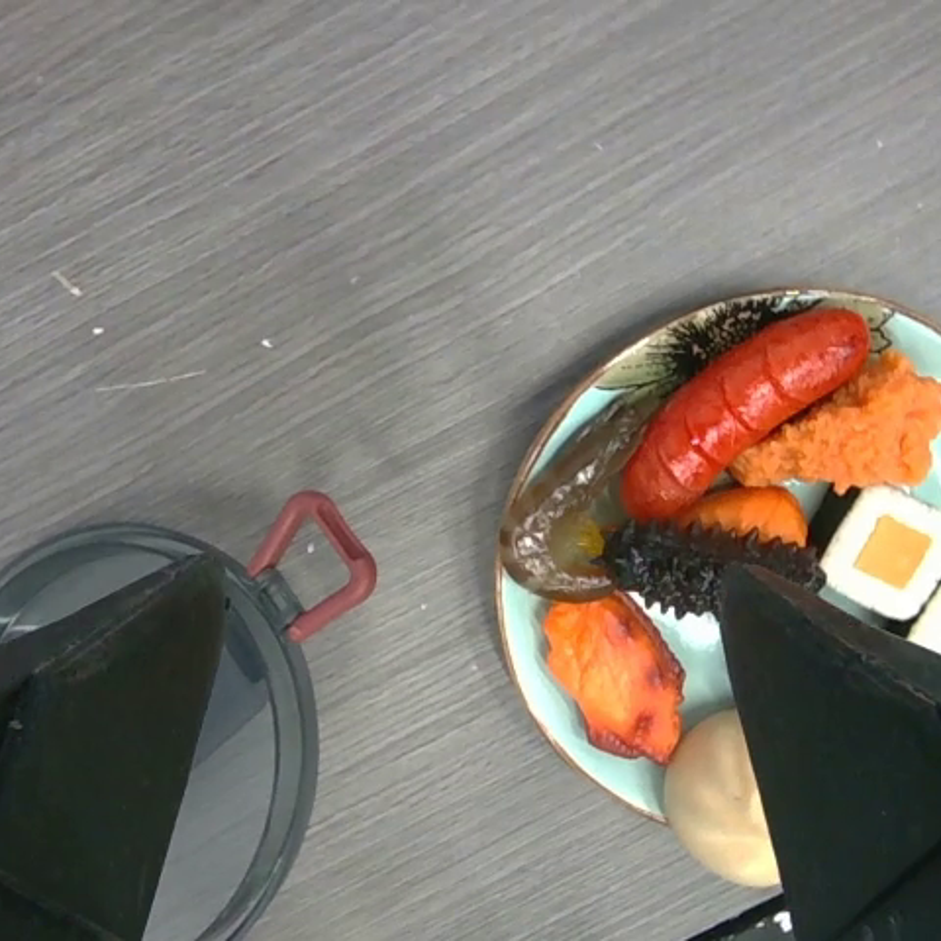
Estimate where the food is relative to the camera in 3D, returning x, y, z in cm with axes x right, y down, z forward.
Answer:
(8.0, -2.3, 26.2)
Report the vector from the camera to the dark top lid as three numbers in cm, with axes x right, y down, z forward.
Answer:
(-6.5, 6.1, 25.4)
